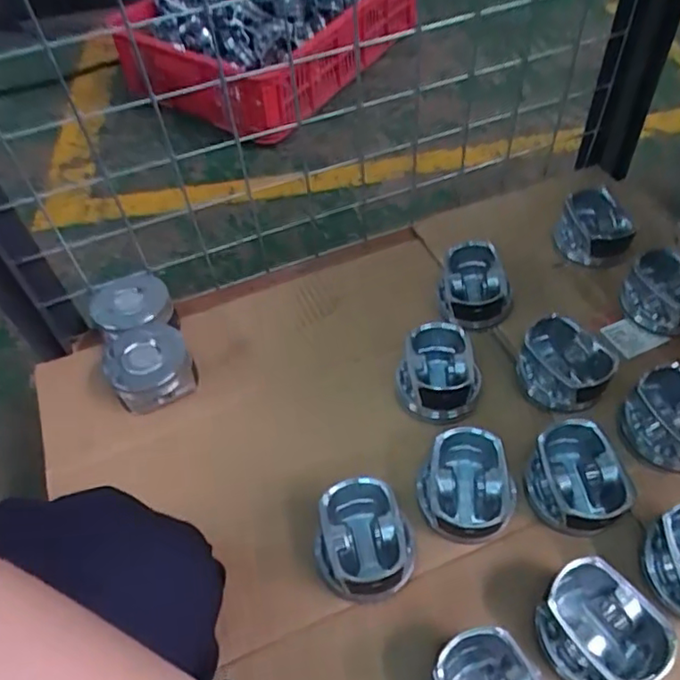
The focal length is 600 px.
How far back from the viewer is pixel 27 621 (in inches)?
9.76

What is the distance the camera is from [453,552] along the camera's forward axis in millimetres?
455

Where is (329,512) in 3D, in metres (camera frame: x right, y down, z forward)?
(-0.008, 0.128, 0.441)

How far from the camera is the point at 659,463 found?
0.48 m

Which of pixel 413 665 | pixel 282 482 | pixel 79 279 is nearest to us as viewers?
pixel 413 665

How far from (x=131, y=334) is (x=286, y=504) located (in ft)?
0.72

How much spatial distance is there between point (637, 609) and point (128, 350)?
0.45 metres

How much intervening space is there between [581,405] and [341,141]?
0.81m

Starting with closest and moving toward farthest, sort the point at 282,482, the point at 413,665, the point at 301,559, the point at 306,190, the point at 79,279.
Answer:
1. the point at 413,665
2. the point at 301,559
3. the point at 282,482
4. the point at 79,279
5. the point at 306,190

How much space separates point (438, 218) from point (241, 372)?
299mm

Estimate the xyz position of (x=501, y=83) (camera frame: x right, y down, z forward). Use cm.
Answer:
(30.2, -48.2, 111.9)

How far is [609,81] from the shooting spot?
2.106ft

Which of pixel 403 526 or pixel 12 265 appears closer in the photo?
pixel 403 526

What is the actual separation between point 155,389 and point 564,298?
40.3cm

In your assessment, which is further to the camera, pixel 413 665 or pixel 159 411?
pixel 159 411

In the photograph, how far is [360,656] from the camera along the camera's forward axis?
1.372ft

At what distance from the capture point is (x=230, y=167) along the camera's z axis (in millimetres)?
1174

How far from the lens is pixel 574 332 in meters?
0.52

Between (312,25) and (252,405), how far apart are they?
92.0 centimetres

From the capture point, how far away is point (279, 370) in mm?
585

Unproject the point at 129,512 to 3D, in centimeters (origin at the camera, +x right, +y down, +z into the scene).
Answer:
(-13.6, 11.2, 38.6)

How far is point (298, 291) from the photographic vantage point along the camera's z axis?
2.089ft
